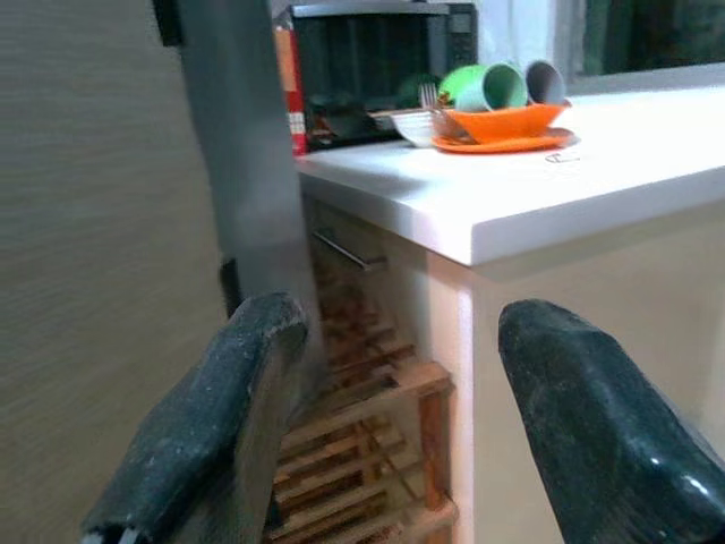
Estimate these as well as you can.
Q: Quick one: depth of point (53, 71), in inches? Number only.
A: 7.0
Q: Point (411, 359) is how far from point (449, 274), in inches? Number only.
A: 5.0
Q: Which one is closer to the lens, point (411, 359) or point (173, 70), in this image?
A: point (173, 70)
